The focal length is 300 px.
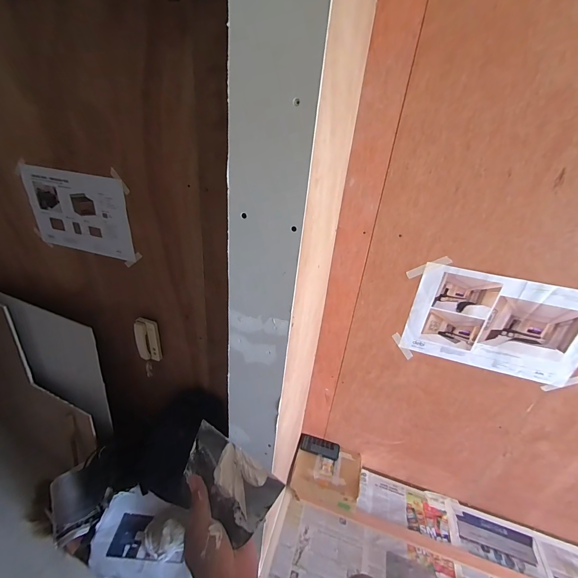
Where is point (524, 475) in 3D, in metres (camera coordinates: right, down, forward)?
(0.850, 0.674, 1.073)

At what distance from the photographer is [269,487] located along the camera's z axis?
368 millimetres

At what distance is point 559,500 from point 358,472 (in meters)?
0.720

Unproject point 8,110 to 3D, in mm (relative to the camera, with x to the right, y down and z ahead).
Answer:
(-970, -618, 1026)

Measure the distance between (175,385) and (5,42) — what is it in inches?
54.20

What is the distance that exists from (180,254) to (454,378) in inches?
42.12

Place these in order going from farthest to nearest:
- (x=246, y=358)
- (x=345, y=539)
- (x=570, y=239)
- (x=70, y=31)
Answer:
(x=345, y=539) > (x=70, y=31) > (x=570, y=239) > (x=246, y=358)

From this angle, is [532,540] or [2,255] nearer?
[532,540]

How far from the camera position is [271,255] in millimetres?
437

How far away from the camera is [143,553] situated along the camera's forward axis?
1173 mm

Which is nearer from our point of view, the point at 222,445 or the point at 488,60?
the point at 222,445

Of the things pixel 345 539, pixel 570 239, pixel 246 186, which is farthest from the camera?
pixel 345 539

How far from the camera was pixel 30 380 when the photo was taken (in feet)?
5.042

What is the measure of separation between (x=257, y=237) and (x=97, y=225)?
3.458 feet

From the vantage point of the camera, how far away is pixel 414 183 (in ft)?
2.572

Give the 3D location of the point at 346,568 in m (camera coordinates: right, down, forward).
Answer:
(0.193, 0.945, 1.003)

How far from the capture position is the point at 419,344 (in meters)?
0.989

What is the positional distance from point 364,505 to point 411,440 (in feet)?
1.043

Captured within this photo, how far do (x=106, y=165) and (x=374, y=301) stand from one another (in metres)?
1.032

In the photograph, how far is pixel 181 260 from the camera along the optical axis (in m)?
1.124

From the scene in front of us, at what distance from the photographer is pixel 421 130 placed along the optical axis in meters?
0.730

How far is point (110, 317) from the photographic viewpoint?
135.0 centimetres
